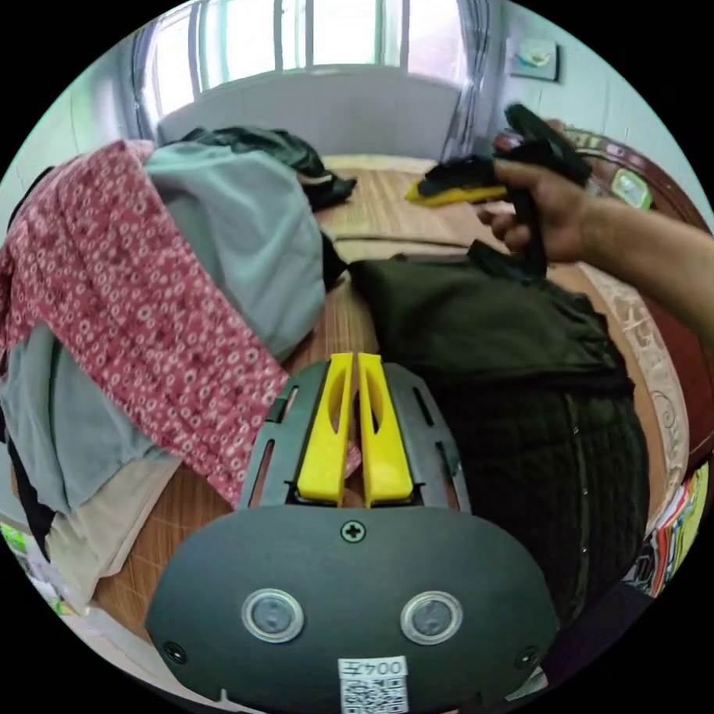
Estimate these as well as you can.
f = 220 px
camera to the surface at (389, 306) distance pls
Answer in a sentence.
The z-distance from the camera to the surface at (389, 306) is 9.4 inches.
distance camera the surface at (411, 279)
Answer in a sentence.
The distance from the camera to the surface at (411, 279) is 10.1 inches.
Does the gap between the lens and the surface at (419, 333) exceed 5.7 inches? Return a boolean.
True
